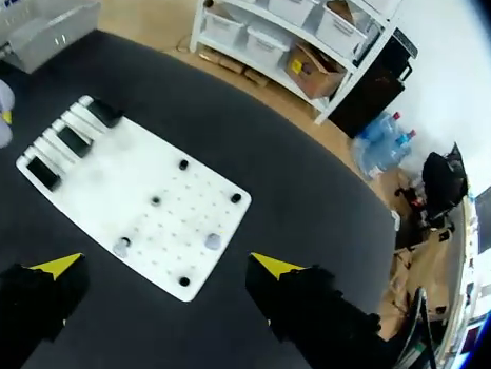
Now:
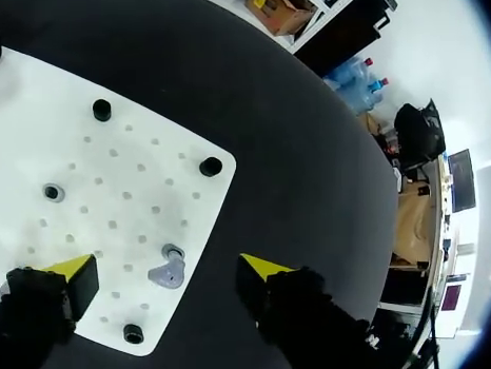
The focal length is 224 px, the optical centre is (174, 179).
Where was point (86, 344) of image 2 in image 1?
[151, 286]
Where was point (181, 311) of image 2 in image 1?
[213, 276]
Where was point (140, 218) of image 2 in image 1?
[198, 220]
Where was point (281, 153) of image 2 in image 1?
[280, 195]
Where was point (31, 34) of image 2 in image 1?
[135, 108]
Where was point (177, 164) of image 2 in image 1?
[218, 196]
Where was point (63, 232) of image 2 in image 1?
[157, 222]
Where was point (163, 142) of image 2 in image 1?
[212, 184]
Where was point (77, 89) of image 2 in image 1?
[170, 151]
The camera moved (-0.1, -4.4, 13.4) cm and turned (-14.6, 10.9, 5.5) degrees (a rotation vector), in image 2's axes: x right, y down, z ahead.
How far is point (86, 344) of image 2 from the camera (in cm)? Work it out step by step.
In image 1: (151, 286)
Lens distortion: too large to triangulate
Estimated depth ~ 11.3 cm
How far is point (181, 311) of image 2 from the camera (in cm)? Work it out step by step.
In image 1: (213, 276)
Lens distortion: too large to triangulate
Estimated depth ~ 13.3 cm
